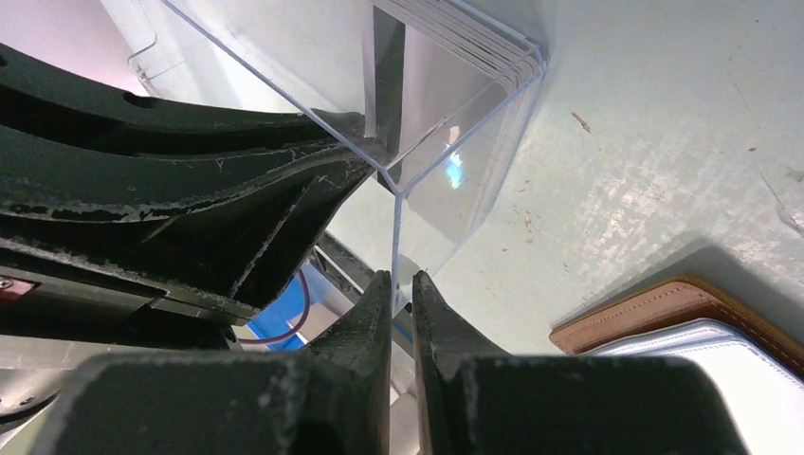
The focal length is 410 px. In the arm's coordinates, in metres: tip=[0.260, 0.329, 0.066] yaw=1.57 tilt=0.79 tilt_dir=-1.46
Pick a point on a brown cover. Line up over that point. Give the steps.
Brown cover: at (685, 299)
Spot straight below the gripper: (467, 219)
Gap right in the picture ≈ 0.074 m
Gap up in the picture ≈ 0.018 m (measured parallel to the ground, though from here the point appears below the landing spot)
Picture right, in the arm's axes = (cos(yaw), sin(yaw)) = (cos(1.57), sin(1.57)) = (0.001, 1.000)
Picture up, in the arm's axes = (-sin(yaw), cos(yaw)) = (-1.000, 0.001)
Move = gap right × picture right + gap up × picture up = 0.074 × (0.001, 1.000) + 0.018 × (-1.000, 0.001) = (-0.018, 0.074) m
Goal = tip + move = (0.260, 0.329) + (-0.018, 0.074) = (0.242, 0.403) m
Distance to move = √((-0.018)² + 0.074²) = 0.076 m
Lined up before the move (within 0.02 m)? 0.076 ≥ 0.02, so no
